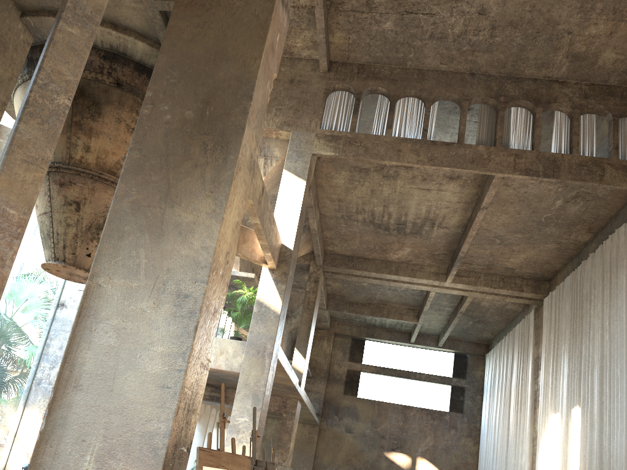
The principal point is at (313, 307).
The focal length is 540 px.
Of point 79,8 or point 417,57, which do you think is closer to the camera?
point 79,8

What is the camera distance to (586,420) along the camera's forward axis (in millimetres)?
13897

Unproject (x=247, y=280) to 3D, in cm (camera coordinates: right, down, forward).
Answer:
(-181, -74, 1468)

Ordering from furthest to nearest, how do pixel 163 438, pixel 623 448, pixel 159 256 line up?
pixel 623 448 → pixel 159 256 → pixel 163 438

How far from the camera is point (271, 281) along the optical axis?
12.1 meters

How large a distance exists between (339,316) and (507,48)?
16.9m

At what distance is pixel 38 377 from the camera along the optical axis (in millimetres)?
11743

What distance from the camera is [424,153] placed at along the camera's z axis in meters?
12.8

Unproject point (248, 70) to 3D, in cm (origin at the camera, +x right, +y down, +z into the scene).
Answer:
(-65, -238, 539)

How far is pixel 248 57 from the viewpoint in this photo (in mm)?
5434

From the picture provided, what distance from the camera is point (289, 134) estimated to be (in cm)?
1339

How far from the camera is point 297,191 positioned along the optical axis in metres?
12.7

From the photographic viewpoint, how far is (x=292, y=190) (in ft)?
41.8

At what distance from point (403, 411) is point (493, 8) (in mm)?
19744

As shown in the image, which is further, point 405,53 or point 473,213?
point 473,213

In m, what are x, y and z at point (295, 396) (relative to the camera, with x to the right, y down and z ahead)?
(-0.61, 3.02, 18.19)

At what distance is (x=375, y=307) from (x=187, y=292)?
2065 centimetres

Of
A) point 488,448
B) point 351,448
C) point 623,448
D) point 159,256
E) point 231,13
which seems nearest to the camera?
point 159,256

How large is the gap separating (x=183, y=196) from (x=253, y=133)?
42.1 inches

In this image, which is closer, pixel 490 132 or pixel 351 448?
pixel 490 132

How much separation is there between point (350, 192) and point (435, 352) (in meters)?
43.4

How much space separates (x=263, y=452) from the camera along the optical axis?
6150mm

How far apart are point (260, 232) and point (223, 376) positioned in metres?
7.26
